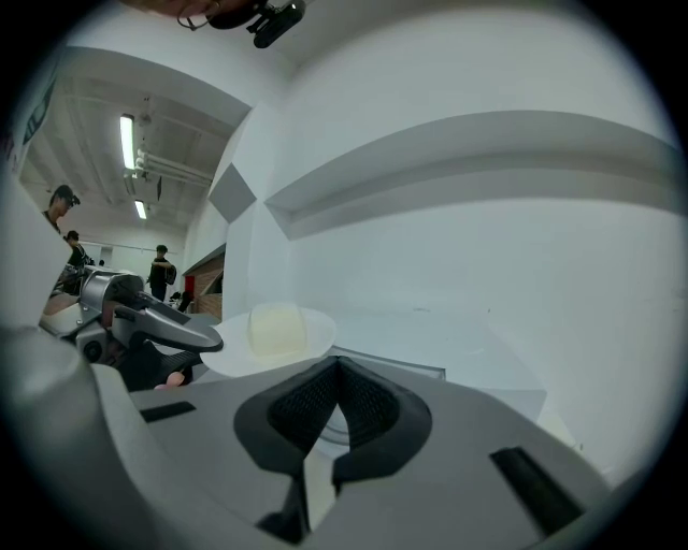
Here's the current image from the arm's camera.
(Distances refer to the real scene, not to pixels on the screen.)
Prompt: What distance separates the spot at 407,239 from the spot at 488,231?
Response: 219 mm.

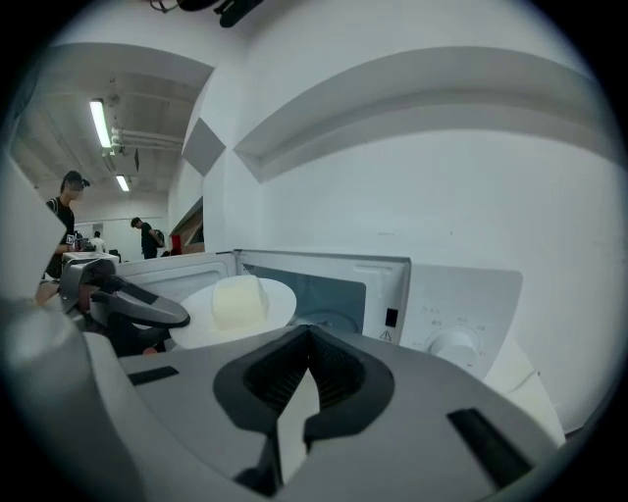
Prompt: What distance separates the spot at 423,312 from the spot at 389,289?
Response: 44 mm.

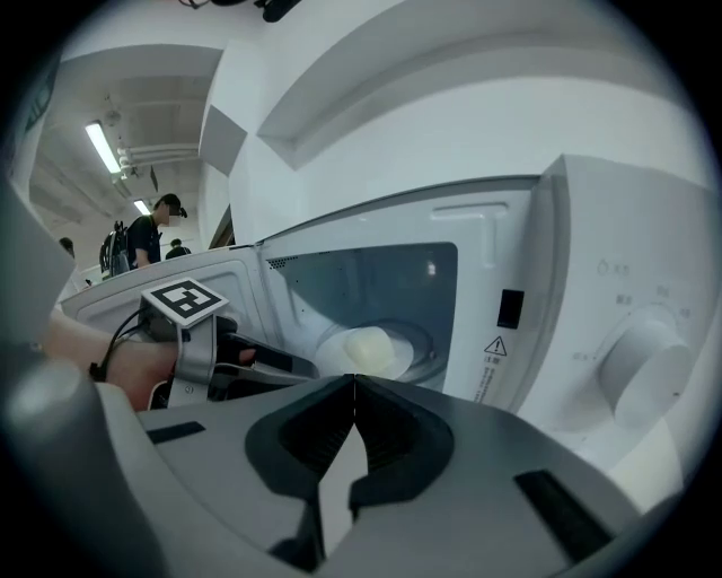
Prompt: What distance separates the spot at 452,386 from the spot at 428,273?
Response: 267 mm.

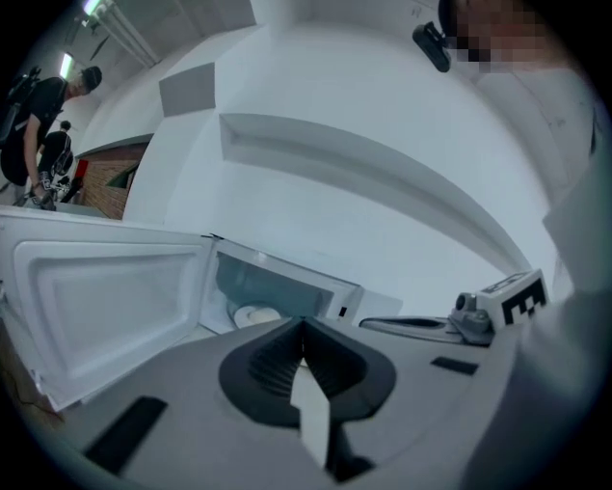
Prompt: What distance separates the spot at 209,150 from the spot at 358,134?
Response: 602 mm.

